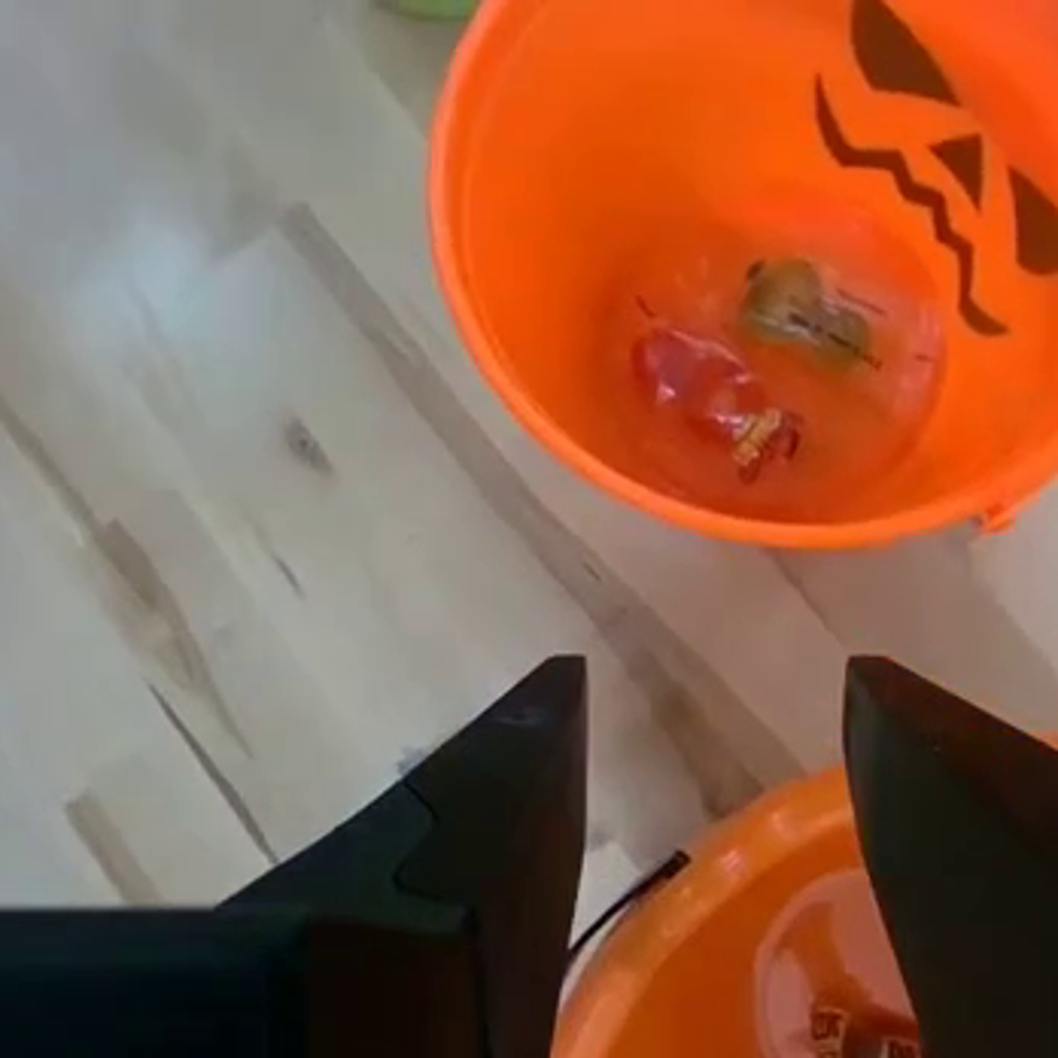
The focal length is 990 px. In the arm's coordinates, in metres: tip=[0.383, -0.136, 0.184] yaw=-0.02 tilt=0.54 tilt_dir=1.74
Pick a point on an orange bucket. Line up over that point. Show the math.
Orange bucket: at (931, 135)
Going straight down, the gripper lands at: (752, 715)
Gap right in the picture ≈ 0.051 m
Gap up in the picture ≈ 0.152 m
Picture right, in the arm's axes = (cos(yaw), sin(yaw)) = (cos(-0.02), sin(-0.02)) = (1.000, -0.020)
Picture up, in the arm's axes = (-sin(yaw), cos(yaw)) = (0.020, 1.000)
Move = gap right × picture right + gap up × picture up = 0.051 × (1.000, -0.020) + 0.152 × (0.020, 1.000) = (0.054, 0.151) m
Goal = tip + move = (0.383, -0.136) + (0.054, 0.151) = (0.437, 0.015) m
Length of the move = √(0.054² + 0.151²) = 0.160 m
Already lined up (within 0.02 m)? 0.160 ≥ 0.02, so no
